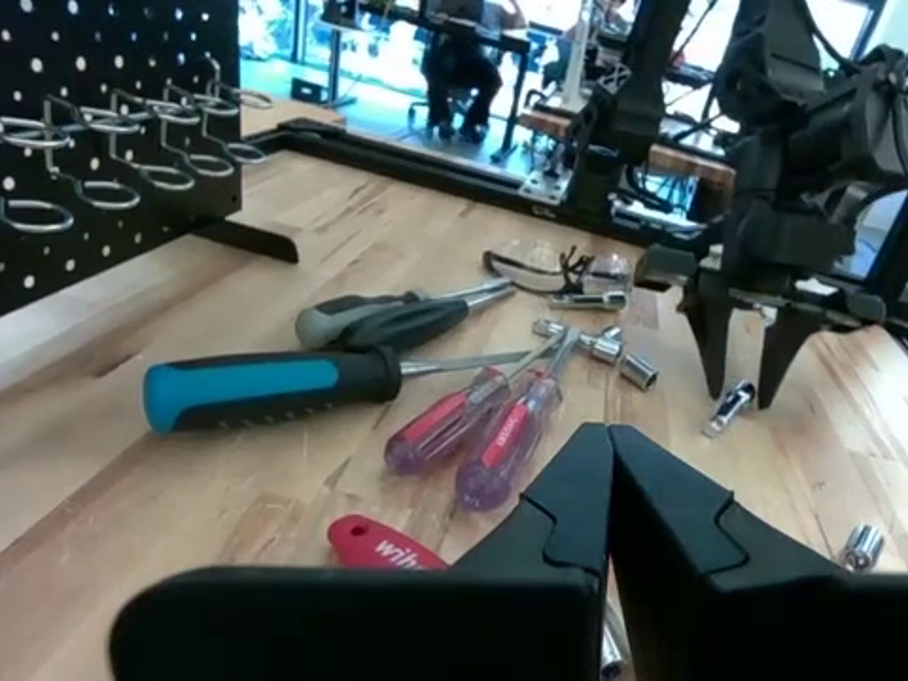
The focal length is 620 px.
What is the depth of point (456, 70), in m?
3.720
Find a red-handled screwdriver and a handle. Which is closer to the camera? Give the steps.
Red-handled screwdriver: at (507, 443), depth ~ 33.1 cm
Handle: at (229, 390), depth ~ 29.2 cm
Compare the depths: 29.2 < 33.1
Closer: handle
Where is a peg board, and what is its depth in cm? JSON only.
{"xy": [23, 48], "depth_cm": 27.9}
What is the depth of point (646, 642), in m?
0.078
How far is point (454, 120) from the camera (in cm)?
385.3
